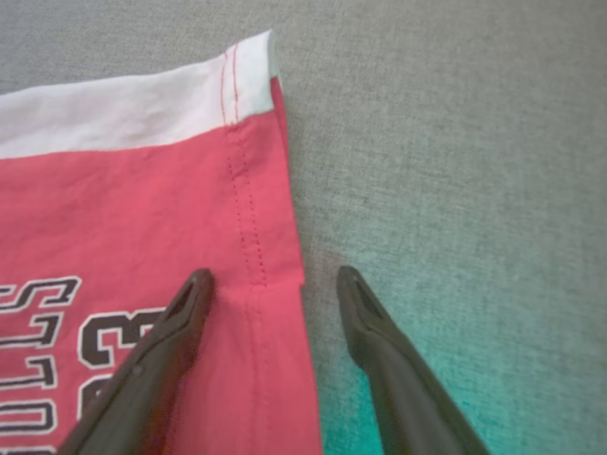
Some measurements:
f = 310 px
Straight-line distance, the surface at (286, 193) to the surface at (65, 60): fourteen centimetres.
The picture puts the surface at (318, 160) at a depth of twelve centimetres.
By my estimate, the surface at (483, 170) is twelve centimetres from the camera.
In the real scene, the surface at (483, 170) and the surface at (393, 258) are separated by five centimetres, point to point.
